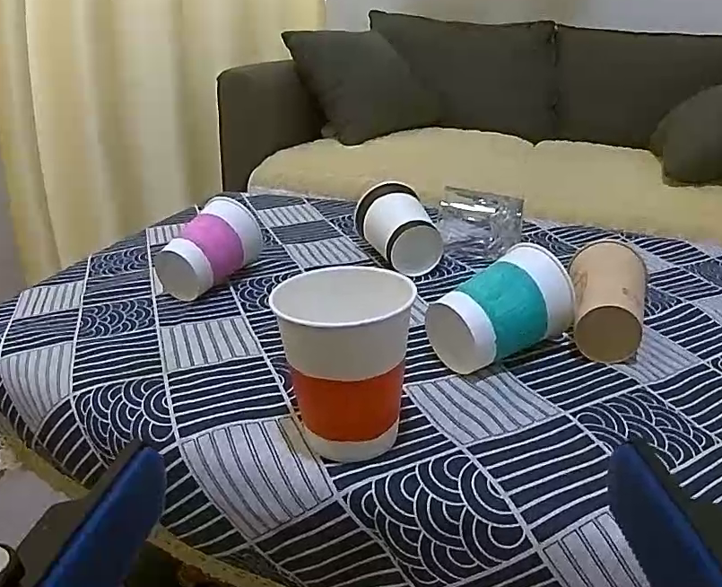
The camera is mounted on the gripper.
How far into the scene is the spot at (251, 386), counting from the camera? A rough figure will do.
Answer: about 14 in
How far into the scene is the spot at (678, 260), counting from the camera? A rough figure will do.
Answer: about 22 in
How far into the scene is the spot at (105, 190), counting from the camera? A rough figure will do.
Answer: about 44 in
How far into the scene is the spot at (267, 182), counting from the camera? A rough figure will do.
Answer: about 44 in
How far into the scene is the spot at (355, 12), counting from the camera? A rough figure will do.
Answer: about 64 in
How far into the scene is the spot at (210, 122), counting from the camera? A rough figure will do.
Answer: about 55 in
